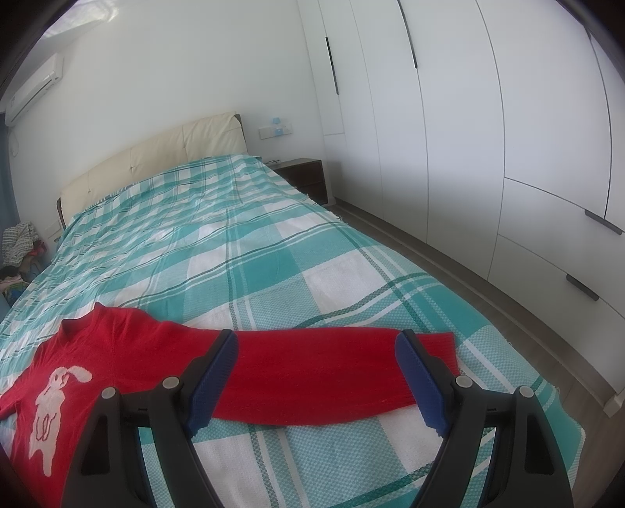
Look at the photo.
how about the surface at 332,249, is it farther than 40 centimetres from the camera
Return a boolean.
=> false
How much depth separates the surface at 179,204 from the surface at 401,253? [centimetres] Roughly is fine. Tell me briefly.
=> 20 centimetres farther.
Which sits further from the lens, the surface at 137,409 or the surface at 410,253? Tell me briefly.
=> I think the surface at 410,253.
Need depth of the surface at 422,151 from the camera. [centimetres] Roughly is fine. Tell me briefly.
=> Close to 91 centimetres.
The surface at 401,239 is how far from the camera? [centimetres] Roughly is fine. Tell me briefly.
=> Depth: 132 centimetres.
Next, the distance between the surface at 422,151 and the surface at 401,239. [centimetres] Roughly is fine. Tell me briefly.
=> About 55 centimetres.
